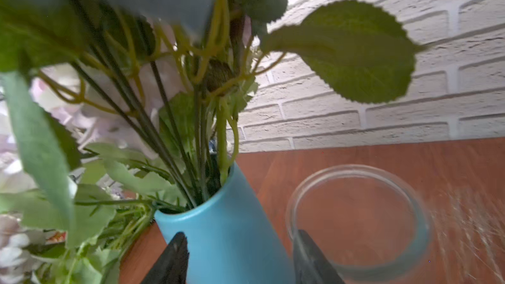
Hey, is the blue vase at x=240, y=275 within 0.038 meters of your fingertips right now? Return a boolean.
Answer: False
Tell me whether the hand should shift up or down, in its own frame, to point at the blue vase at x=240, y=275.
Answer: Down
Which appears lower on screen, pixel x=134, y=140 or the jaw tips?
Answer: The jaw tips
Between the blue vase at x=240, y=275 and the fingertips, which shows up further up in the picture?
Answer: The fingertips
